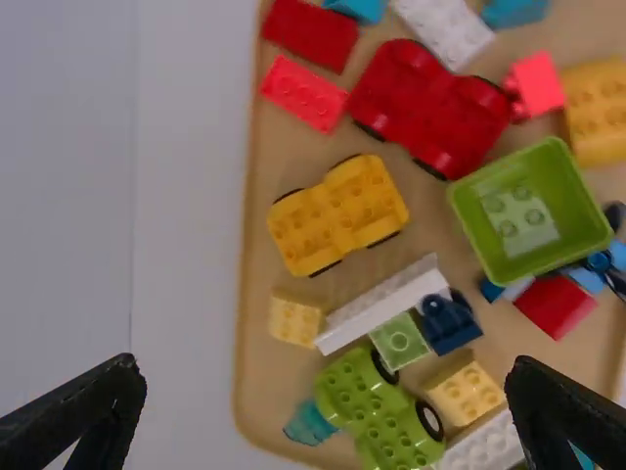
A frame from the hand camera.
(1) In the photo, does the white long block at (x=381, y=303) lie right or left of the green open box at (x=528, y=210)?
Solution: left
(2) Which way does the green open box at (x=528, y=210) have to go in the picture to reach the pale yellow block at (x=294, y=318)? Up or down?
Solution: down
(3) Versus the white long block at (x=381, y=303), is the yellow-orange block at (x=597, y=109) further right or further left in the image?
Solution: right
